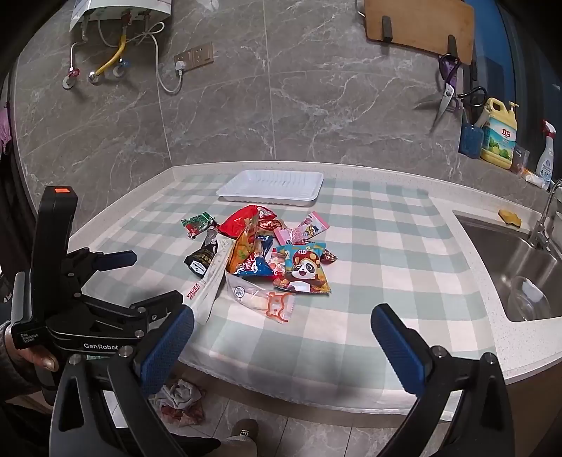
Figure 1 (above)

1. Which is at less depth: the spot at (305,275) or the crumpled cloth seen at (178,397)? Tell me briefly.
Closer: the spot at (305,275)
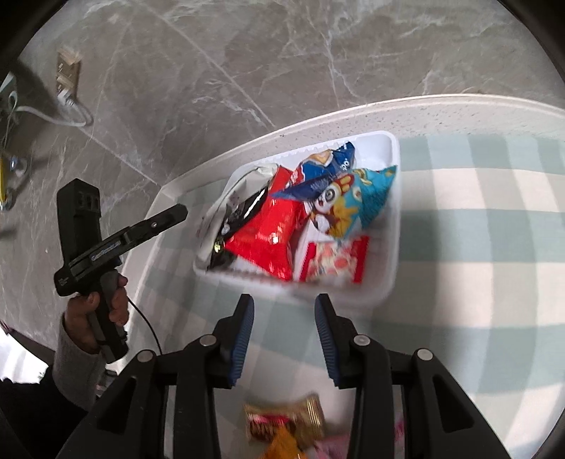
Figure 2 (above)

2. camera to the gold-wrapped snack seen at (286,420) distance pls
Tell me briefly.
Depth: 13.5 centimeters.
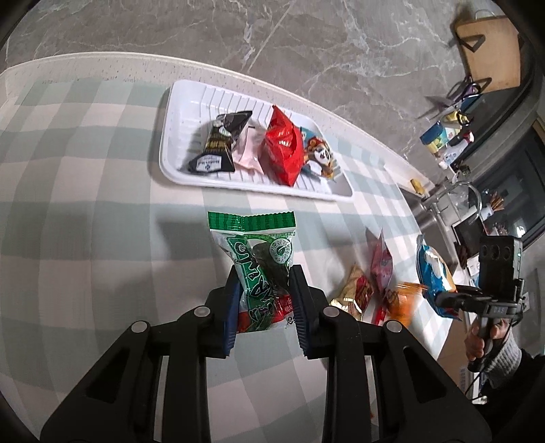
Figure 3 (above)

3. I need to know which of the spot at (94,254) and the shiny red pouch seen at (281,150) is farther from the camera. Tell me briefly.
The more distant is the shiny red pouch seen at (281,150).
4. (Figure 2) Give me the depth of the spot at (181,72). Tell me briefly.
Roughly 21.3 centimeters from the viewpoint.
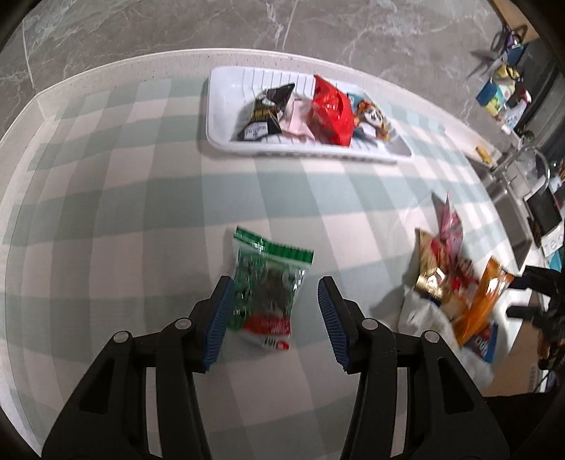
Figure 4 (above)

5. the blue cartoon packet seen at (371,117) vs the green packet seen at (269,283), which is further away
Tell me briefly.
I think the blue cartoon packet.
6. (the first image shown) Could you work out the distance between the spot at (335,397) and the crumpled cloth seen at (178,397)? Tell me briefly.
It comes to 100.7 centimeters.
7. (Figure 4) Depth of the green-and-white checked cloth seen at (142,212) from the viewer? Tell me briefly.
That's 17.4 centimeters.
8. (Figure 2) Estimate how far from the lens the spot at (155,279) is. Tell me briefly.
44.7 centimeters, roughly.
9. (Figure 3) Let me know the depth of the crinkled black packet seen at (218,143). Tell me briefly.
About 21.0 centimeters.
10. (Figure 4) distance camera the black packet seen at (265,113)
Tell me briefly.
I'd say 21.3 centimeters.
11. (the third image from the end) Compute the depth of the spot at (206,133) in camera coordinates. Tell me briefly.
The depth is 33.3 centimeters.
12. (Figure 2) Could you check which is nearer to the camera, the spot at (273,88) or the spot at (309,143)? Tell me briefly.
The spot at (273,88) is closest.
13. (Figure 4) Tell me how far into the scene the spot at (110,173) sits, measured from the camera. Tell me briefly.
It's 18.1 centimeters away.
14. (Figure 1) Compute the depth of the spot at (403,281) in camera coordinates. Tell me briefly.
35.9 centimeters from the camera.
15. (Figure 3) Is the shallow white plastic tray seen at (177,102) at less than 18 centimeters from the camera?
no
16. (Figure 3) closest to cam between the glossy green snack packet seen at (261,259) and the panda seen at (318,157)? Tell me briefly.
The glossy green snack packet is closer to the camera.
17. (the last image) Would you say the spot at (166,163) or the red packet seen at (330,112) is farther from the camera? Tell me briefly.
The red packet seen at (330,112) is the farther one.
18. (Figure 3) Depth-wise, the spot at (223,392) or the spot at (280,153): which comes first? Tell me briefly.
The spot at (223,392) is nearer the lens.
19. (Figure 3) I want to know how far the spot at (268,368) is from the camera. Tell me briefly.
16.1 centimeters, roughly.
